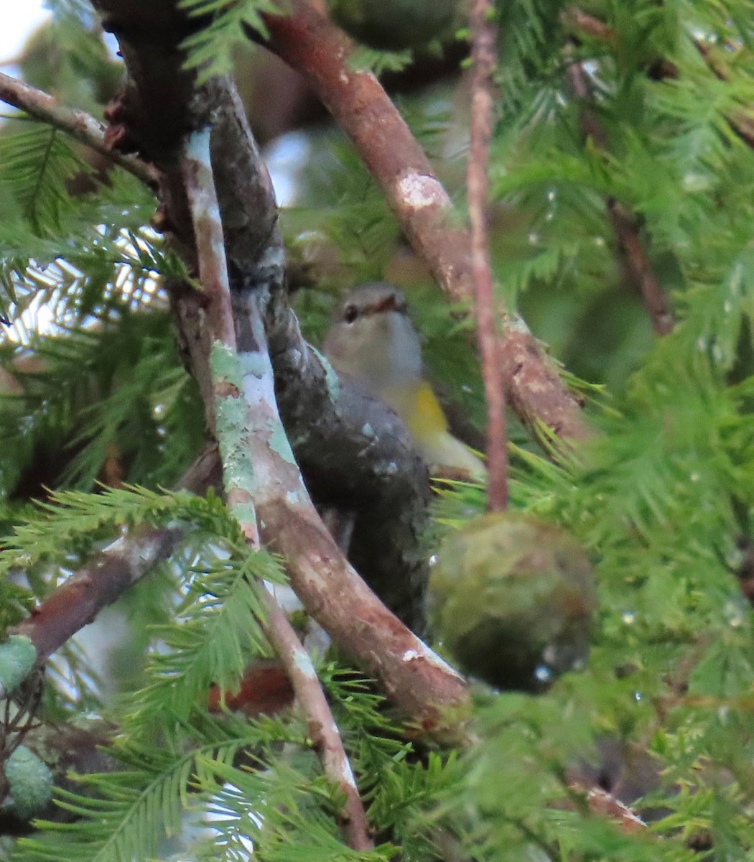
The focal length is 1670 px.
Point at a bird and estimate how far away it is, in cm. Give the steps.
Pixel: (396, 373)
Endpoints: (347, 294), (475, 480)
Size in the image = √((475 - 347)² + (480 - 294)²) = 226 px
Physical size ≈ 5.5 cm
Distance from the camera = focal length · physical size / size in the image = 1670 · 5.5 / 226 = 40.6 cm
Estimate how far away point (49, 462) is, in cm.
34.3
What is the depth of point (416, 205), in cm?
25.9
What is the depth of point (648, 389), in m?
0.164
